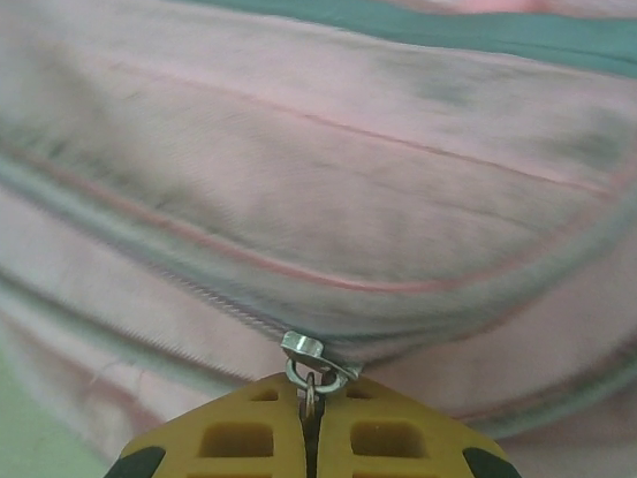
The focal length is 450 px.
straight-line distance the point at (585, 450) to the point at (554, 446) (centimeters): 0.9
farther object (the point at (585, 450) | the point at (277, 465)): point at (585, 450)
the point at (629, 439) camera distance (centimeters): 15.2
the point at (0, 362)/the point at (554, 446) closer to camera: point at (554, 446)
